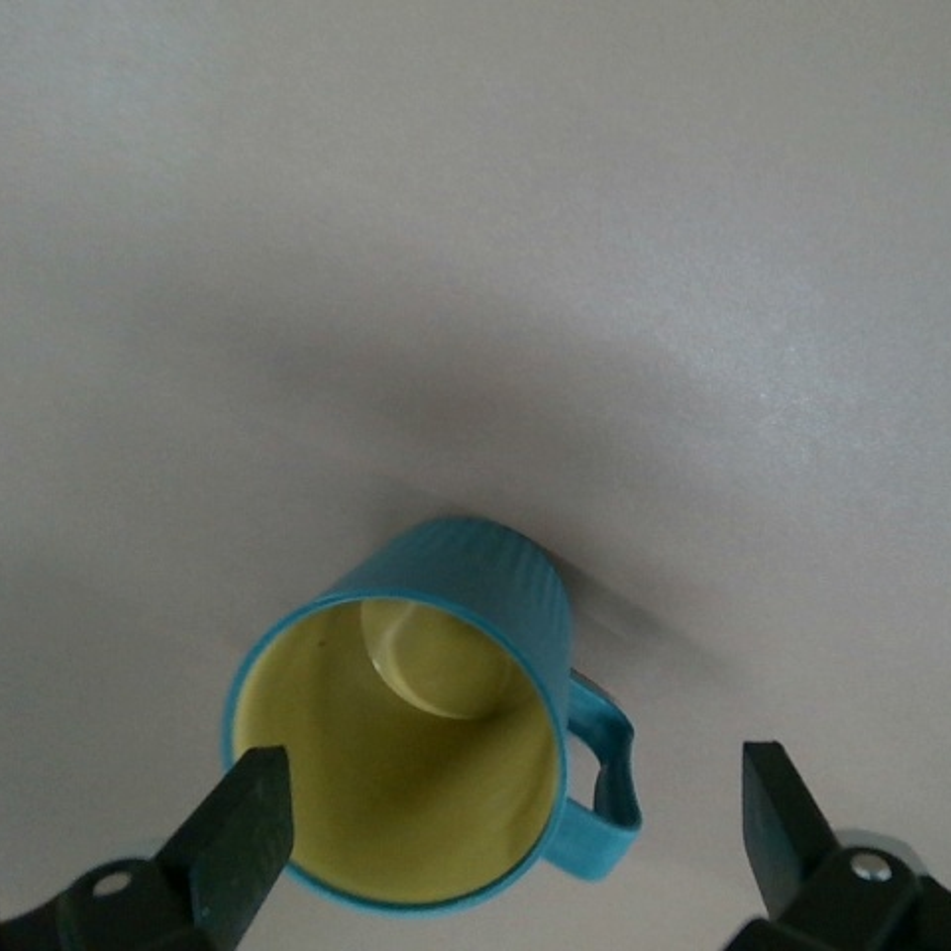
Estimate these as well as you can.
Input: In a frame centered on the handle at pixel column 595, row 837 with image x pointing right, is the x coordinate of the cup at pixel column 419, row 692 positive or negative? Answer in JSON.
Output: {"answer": "negative"}
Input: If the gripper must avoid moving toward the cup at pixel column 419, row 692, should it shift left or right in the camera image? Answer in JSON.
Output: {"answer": "right"}
